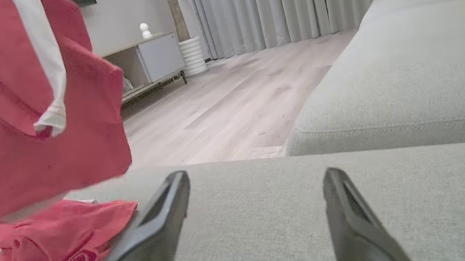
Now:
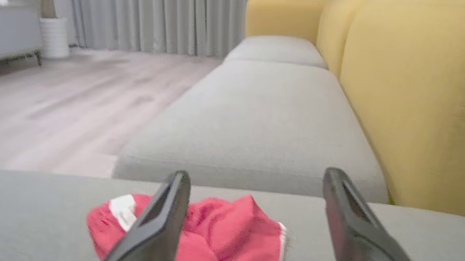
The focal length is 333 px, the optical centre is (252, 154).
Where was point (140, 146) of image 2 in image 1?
[313, 119]
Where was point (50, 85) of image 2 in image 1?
[198, 97]
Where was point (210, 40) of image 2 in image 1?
[333, 17]
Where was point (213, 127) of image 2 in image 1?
[392, 81]
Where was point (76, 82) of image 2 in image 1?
[218, 89]
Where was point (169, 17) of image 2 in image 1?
[287, 5]
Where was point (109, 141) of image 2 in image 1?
[261, 134]
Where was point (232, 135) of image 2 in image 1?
[422, 84]
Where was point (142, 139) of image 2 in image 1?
[312, 113]
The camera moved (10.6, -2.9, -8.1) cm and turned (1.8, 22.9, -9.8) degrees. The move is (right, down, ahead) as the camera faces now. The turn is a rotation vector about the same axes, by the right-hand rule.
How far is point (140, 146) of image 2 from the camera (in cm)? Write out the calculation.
Same point in image 1: (313, 119)
Lens distortion: small
With the camera's turn undone = (313, 119) rotated by (-1.8, -22.9, 9.8) degrees = (183, 129)
Shift in x = 183 - 140 = 43 px
Pixels from centre = 183 - 252 = -69 px
Depth = (focal length · move right - pixels from centre · move ahead) / shift = (333 · 10.6 - (-69) · (-8.1)) / 43 = (3529.8 - 558.9) / 43 = 2970.9 / 43 = 69.1 cm
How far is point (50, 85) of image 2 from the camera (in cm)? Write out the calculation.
Same point in image 1: (198, 97)
Lens distortion: small
With the camera's turn undone = (198, 97) rotated by (-1.8, -22.9, 9.8) degrees = (57, 78)
Shift in x = 57 - 50 = 7 px, too small to triangulate
Depth ≈ 230.0 cm
